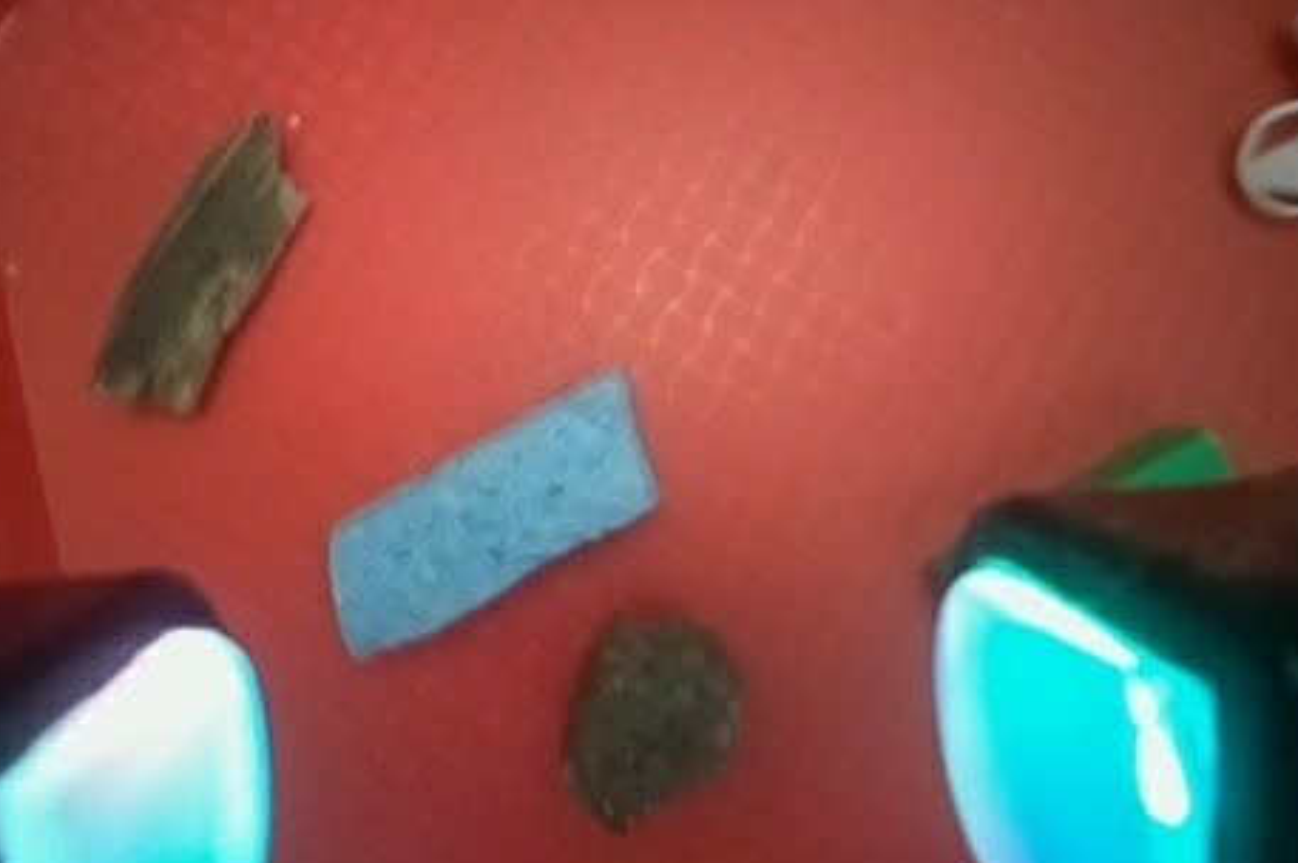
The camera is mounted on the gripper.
Query: Would a 43 millimeters slot accommodate the blue sponge near (435, 549) widthwise?
Result: Yes
Query: The length of the blue sponge near (435, 549) is what?
Result: 66 millimeters
Query: Estimate the real-world distance between the blue sponge near (435, 549) and the red tray near (776, 35).
Result: 132 millimeters
Query: Quick one: depth of the red tray near (776, 35)?
Result: 210 millimeters
